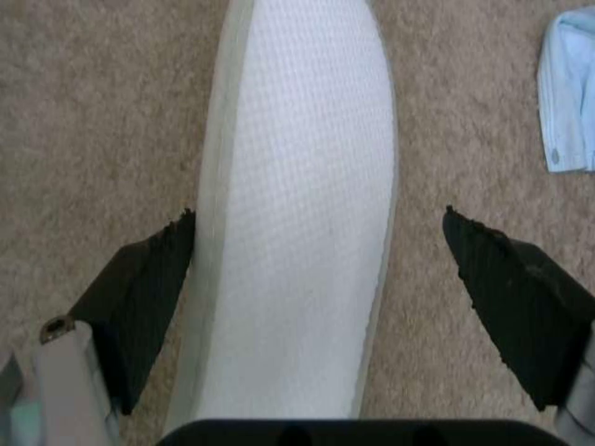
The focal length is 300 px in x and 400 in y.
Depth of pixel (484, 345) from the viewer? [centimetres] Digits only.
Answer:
18.4
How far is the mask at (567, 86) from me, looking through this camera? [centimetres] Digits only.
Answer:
22.0
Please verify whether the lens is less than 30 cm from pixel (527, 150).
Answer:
Yes
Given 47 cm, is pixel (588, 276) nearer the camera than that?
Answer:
Yes
